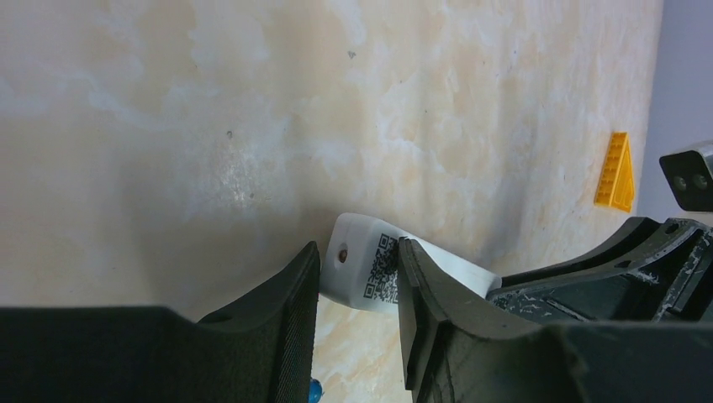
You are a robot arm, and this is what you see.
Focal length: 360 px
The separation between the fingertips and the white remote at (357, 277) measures 1.7 cm.
